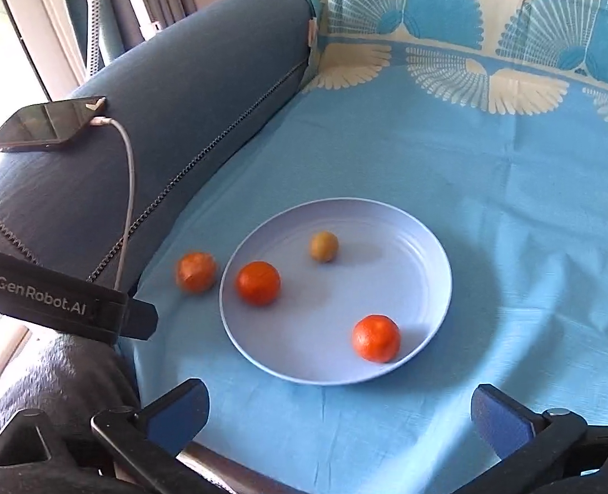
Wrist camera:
distance from camera to the blue cloth at <511, 360>: 28 centimetres
pixel <297, 190> camera range: 46 centimetres
pixel <162, 211>-pixel <437, 27> closer to camera: Pixel <162, 211>
pixel <585, 185>/pixel <532, 445> farther from lens: Pixel <585, 185>
pixel <468, 195> depth from viewpoint: 42 centimetres
pixel <208, 262> camera distance: 38 centimetres
